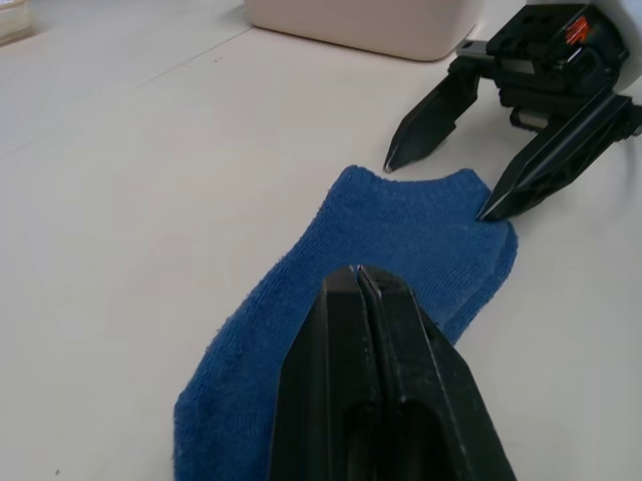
Question: Please report the distance between the lens and the spot at pixel (34, 38). Answer in cm. Just the number.
Answer: 40.8

Question: distance from camera to the spot at pixel (416, 218), in cm? Just the number.
Answer: 17.7

Question: which one is more distant the spot at pixel (233, 424) or the spot at pixel (498, 188)
Answer: spot at pixel (498, 188)

